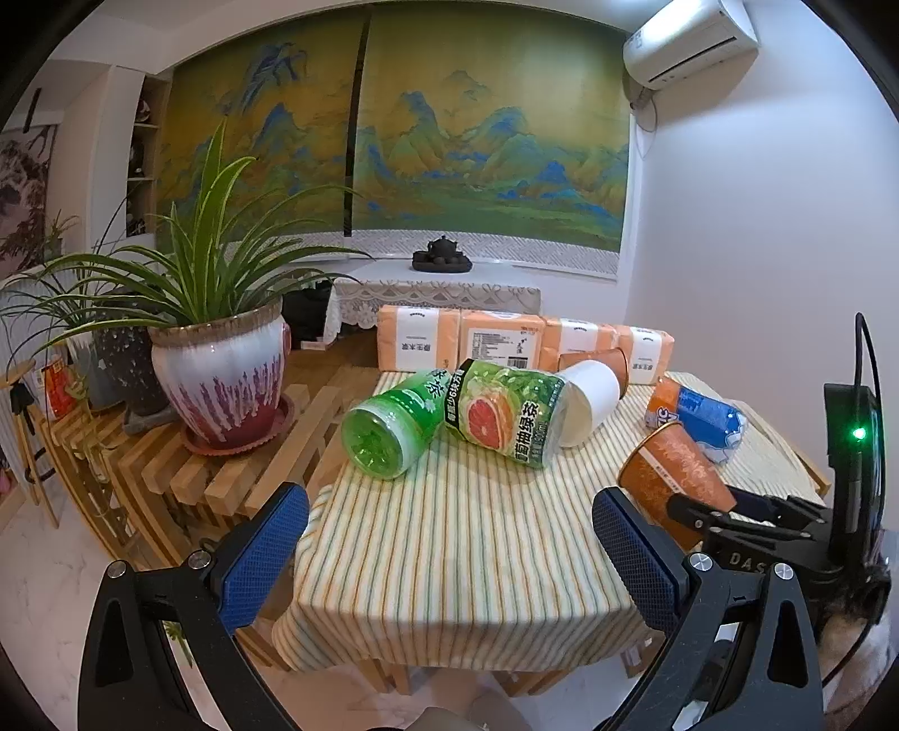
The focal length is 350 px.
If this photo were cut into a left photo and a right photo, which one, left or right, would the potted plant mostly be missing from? right
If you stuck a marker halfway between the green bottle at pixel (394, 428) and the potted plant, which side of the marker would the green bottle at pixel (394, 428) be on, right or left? right
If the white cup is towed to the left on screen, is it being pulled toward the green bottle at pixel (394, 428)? yes
